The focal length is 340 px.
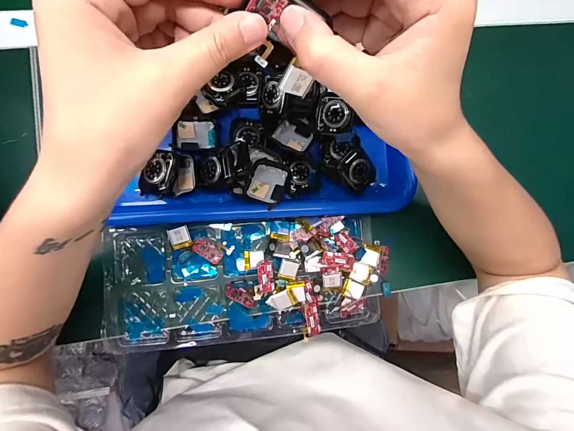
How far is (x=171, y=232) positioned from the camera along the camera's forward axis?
32.1 cm

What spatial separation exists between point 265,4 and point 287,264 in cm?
22.7

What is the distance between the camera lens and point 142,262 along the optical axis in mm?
331

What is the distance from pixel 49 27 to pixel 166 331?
0.889 feet

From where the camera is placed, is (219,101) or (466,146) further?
(219,101)

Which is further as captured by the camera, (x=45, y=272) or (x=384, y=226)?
(x=384, y=226)

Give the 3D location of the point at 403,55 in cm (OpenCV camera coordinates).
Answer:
(5.2, -7.2, 15.1)

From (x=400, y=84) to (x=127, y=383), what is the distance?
57.4 cm

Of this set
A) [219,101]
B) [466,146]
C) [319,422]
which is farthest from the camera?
[219,101]

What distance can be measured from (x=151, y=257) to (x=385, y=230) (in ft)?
0.802

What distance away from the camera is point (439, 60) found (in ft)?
0.504

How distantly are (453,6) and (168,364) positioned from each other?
0.509m

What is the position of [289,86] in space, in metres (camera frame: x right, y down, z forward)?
(0.001, -0.070, 0.182)

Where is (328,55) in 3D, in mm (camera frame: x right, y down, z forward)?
(18, -70, 147)

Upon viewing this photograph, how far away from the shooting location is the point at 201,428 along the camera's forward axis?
264mm

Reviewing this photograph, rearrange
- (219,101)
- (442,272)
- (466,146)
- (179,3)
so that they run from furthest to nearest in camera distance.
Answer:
(442,272) > (219,101) > (466,146) > (179,3)

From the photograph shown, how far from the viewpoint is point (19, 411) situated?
0.220m

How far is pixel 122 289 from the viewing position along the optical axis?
0.323 metres

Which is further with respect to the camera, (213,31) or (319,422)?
(319,422)

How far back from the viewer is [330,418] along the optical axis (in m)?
0.286

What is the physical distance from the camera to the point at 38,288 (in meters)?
0.215

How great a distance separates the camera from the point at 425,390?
0.273 metres

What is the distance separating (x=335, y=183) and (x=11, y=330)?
0.923ft
